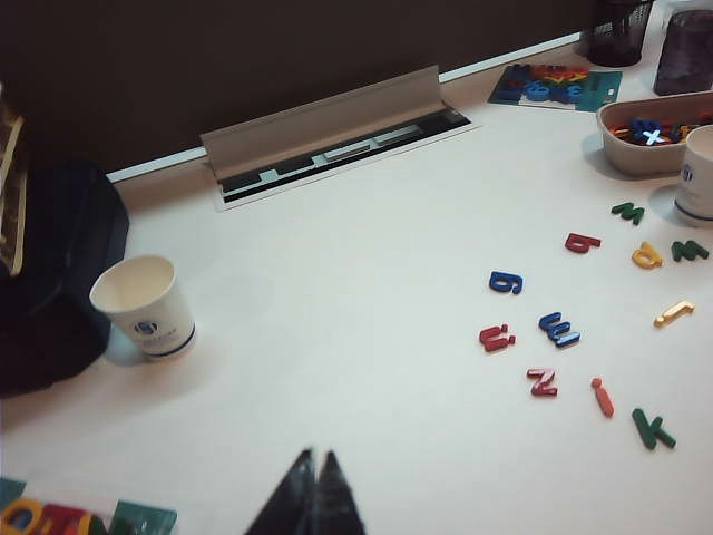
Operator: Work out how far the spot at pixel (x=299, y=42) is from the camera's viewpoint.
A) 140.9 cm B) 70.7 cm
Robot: B
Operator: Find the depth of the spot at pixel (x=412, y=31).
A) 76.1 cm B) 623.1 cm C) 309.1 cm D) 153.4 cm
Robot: A
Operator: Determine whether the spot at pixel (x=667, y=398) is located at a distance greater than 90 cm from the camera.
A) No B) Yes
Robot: A
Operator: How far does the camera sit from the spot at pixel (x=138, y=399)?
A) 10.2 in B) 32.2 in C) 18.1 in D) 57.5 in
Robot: C
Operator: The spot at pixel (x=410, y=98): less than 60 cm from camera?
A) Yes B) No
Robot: B
